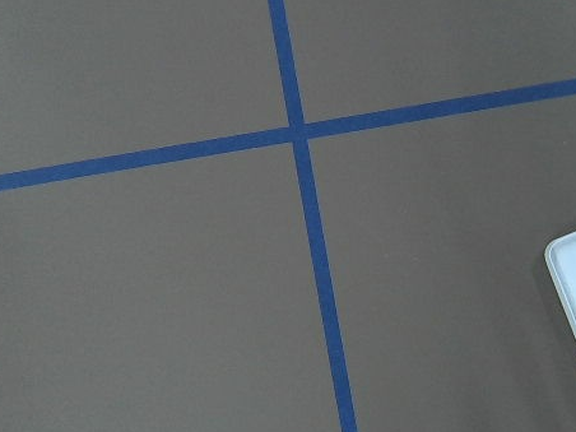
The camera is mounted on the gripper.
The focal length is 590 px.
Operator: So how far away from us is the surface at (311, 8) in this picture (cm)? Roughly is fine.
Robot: About 38 centimeters.
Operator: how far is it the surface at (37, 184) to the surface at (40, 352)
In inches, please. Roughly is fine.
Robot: About 4 inches.
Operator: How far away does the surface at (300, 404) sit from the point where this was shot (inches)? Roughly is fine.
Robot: About 15 inches.
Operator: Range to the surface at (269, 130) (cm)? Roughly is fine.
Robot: About 38 centimeters.
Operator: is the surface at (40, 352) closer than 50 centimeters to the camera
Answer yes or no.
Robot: Yes.
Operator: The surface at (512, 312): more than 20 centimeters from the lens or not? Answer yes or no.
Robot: Yes.
